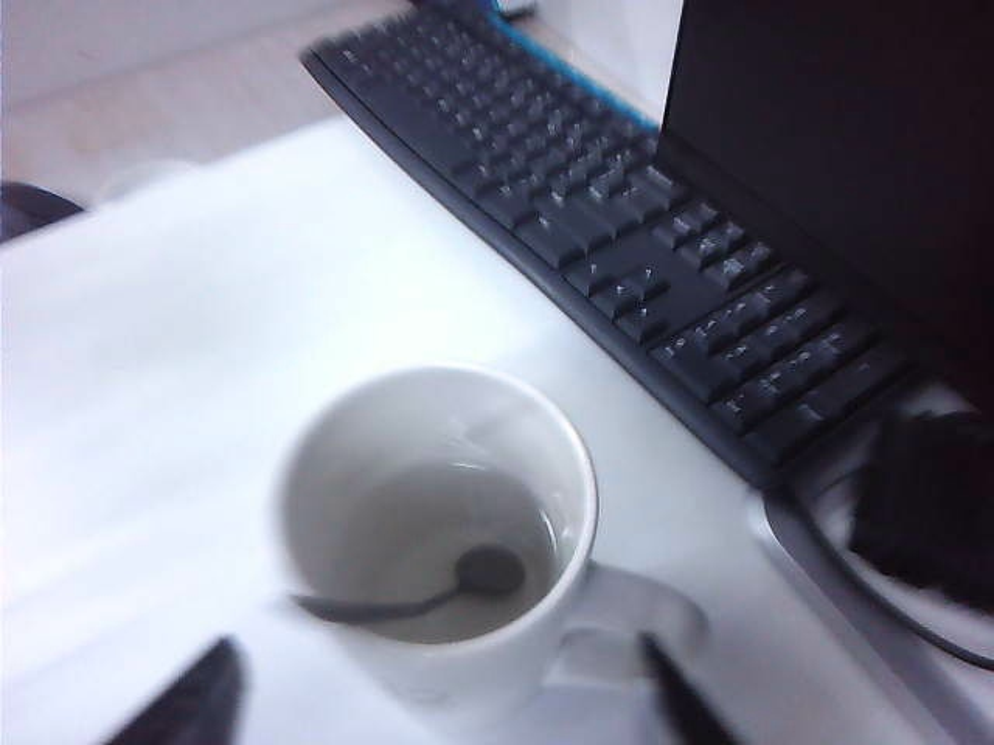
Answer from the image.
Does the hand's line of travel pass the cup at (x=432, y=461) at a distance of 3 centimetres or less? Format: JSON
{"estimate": false}

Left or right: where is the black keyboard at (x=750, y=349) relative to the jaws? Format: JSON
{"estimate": "right"}

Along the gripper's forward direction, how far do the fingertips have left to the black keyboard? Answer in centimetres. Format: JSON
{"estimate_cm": 21.8}

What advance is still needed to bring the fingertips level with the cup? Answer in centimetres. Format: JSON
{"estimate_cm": 11.2}

